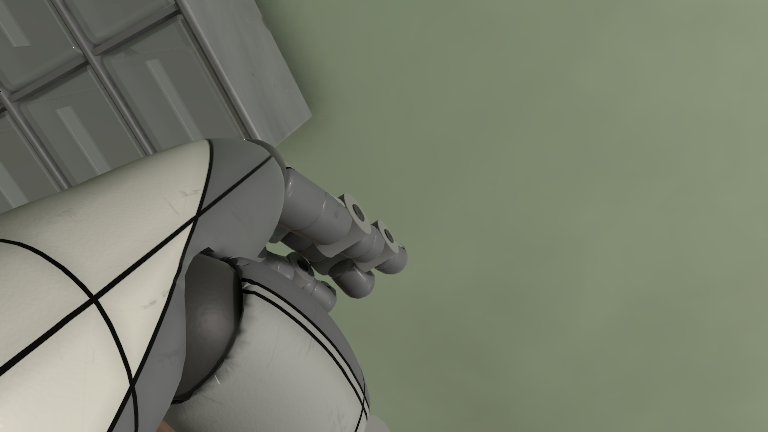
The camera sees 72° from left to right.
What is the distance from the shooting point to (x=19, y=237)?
0.066m

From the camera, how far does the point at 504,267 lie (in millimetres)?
574

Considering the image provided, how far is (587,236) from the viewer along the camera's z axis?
0.553 metres

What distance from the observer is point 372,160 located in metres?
0.544

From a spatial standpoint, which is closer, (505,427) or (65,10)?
(65,10)

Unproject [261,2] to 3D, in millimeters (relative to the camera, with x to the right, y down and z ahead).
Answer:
(-116, -202, 499)

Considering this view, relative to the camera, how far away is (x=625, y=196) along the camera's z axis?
53.4 cm

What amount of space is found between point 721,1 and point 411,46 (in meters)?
0.275

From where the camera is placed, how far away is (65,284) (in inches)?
2.47

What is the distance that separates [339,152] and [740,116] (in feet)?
1.268

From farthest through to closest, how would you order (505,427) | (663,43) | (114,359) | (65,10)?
(505,427), (663,43), (65,10), (114,359)

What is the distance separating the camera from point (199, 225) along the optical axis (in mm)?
89

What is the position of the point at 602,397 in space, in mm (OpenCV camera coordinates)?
(258, 215, 623)

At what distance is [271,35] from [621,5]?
0.318m

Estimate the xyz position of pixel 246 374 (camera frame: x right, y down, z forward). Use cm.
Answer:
(-2.1, 2.5, 8.2)

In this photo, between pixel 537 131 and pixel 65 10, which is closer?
pixel 65 10

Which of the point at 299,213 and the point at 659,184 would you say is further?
the point at 659,184

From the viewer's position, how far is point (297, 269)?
21.4 centimetres

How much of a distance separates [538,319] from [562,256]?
0.265 ft

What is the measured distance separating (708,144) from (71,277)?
1.877 feet

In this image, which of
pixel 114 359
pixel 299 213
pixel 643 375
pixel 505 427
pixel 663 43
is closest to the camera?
pixel 114 359

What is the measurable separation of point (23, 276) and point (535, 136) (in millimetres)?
505

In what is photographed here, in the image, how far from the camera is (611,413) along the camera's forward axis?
2.067 ft
